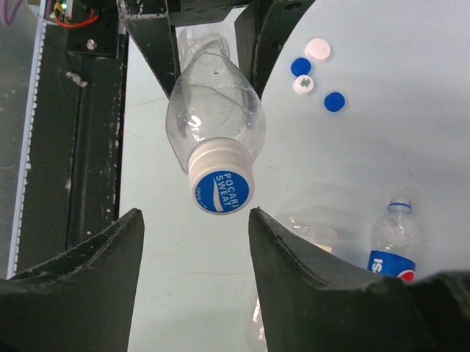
Question: To touch the blue cap at column 300, row 66, would the camera have to travel farther than the bottle at column 214, row 115 is from it?
Options: no | yes
Answer: yes

Question: Would an on-camera flash light the blue cap at column 300, row 66 more strongly than the bottle at column 214, row 115?
Options: yes | no
Answer: no

Question: From the camera's view, is the claim 'the blue cap at column 300, row 66 is not right of the bottle at column 214, row 115' mistaken?
Options: no | yes
Answer: yes

Question: To slide the blue cap at column 300, row 66 horizontally in the image until it touches the bottle at column 214, row 115, which way does the blue cap at column 300, row 66 move, right or left?
Options: right | left
Answer: left

